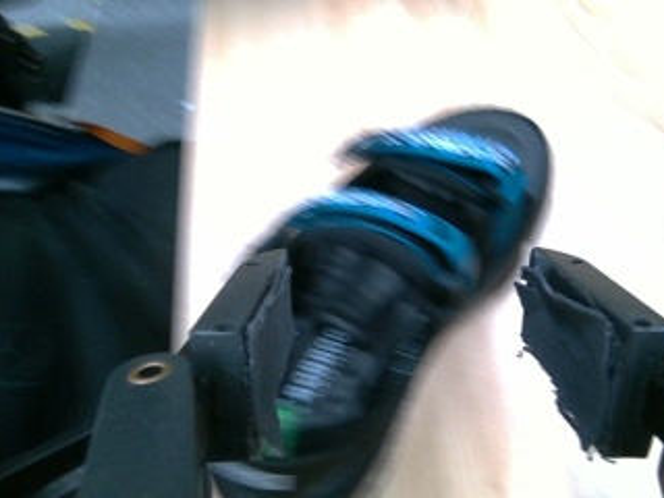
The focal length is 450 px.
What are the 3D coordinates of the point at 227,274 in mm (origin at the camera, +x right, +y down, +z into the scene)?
(-49, 12, 217)

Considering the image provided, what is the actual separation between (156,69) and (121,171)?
1030 mm

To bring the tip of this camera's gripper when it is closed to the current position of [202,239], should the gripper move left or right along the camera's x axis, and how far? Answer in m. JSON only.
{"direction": "left", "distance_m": 0.082}

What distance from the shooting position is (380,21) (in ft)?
0.938

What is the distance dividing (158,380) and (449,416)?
14.0cm

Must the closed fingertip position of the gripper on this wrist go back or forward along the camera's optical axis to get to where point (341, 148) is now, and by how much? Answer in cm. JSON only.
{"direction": "forward", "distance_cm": 13.1}

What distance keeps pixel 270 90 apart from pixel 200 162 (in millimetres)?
61

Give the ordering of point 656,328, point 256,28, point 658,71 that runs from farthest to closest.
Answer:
1. point 256,28
2. point 658,71
3. point 656,328

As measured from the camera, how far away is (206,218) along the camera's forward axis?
0.233 meters

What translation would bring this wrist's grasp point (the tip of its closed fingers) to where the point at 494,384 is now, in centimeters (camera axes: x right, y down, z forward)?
(4.8, 4.9, 6.7)

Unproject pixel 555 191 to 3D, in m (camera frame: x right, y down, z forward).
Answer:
(0.110, -0.028, 0.214)

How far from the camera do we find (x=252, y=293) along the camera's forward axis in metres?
0.082

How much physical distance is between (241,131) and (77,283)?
0.140 m

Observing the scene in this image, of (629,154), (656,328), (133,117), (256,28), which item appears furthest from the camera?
(133,117)

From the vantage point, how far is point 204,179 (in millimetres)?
244

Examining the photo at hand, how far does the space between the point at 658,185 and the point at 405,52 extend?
158 mm

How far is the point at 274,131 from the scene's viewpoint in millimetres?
254

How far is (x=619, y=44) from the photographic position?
0.254 m

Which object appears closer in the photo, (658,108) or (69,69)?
(658,108)

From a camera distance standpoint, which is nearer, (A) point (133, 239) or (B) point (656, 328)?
(B) point (656, 328)

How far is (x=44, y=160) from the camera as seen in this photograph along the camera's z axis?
1.236ft

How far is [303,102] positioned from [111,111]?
1.116 m

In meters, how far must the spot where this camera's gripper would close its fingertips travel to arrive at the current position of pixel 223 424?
0.057

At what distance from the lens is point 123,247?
12.31 inches

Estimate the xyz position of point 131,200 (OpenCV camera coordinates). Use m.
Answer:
(-0.145, -0.036, 0.341)

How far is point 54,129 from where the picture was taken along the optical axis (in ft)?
1.256

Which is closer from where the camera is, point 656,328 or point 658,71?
point 656,328
